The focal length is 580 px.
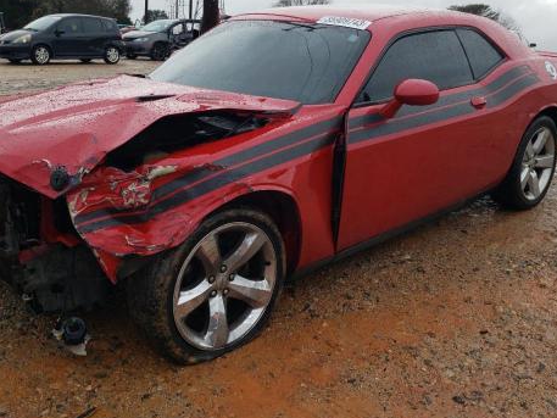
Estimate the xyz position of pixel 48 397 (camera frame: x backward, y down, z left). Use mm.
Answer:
(-2415, 771, 943)

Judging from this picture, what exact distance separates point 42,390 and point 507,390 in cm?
197

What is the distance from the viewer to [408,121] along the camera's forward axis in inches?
127

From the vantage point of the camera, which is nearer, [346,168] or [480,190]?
[346,168]

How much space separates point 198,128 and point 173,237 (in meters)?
0.62

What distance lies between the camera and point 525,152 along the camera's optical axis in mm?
4464

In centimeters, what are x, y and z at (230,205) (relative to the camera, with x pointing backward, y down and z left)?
(-255, -2, 21)

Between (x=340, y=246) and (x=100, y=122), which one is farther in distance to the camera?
(x=340, y=246)

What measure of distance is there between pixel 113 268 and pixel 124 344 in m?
0.70

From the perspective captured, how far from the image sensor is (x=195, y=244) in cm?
242

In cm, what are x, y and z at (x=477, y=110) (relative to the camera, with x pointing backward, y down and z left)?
(-373, -63, -127)

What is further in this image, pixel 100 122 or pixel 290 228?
pixel 290 228

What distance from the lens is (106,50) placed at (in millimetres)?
17768

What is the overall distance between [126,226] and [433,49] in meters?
2.34

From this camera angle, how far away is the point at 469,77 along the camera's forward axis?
382cm

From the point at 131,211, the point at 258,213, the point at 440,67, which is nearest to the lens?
the point at 131,211

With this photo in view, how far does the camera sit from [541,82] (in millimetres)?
4371

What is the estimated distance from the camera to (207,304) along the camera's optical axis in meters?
2.64

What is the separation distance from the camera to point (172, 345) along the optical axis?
250 cm

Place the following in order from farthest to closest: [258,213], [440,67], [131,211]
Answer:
1. [440,67]
2. [258,213]
3. [131,211]

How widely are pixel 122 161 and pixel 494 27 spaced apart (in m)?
3.17

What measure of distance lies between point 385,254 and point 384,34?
1417 mm

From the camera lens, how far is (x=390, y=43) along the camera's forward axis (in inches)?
129
